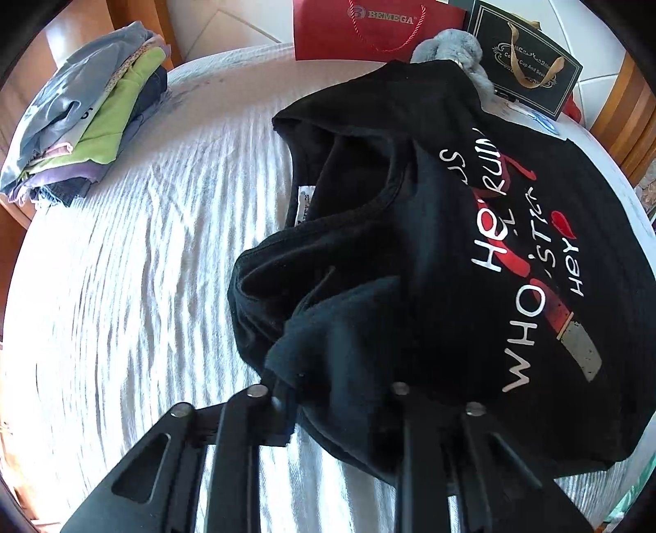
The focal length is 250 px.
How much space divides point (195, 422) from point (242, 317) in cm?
6.2

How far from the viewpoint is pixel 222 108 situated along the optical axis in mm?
231

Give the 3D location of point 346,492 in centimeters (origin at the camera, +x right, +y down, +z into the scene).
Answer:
(1.1, 11.2, 9.6)

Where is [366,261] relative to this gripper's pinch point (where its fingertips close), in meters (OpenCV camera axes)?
(0.022, -0.044, 0.000)

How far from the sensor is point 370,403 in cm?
7.5

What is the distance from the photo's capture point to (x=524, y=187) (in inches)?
6.46

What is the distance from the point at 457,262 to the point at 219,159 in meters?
0.200

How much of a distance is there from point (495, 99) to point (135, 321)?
546 millimetres

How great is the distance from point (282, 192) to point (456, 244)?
120mm

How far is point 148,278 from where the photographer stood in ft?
0.478

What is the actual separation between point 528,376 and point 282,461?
142mm

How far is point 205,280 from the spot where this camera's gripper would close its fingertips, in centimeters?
8.3

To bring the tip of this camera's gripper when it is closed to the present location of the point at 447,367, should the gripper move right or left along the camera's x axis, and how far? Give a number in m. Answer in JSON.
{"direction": "right", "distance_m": 0.062}

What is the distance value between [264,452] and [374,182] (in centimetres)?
17.8

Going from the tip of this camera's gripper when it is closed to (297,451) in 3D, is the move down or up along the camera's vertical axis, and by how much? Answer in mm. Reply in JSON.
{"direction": "down", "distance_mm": 53}

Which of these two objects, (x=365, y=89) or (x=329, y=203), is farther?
(x=365, y=89)

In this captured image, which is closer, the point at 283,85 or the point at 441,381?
the point at 441,381

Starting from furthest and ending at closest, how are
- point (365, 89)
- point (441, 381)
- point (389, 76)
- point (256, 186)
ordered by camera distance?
point (389, 76) > point (365, 89) > point (256, 186) > point (441, 381)

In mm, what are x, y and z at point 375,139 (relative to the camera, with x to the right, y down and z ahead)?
(37, -103, 164)

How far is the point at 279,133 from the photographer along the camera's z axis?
19.8cm

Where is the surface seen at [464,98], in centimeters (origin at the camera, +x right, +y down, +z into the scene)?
(16.2, -20.8, 20.3)

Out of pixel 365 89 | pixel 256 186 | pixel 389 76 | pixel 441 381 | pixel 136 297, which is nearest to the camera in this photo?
pixel 441 381

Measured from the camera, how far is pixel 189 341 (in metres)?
0.129

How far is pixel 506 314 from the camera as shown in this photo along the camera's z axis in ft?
0.365

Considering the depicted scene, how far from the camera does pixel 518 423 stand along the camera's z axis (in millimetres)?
93

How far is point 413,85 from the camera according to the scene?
20.9 cm

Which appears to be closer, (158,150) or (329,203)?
(329,203)
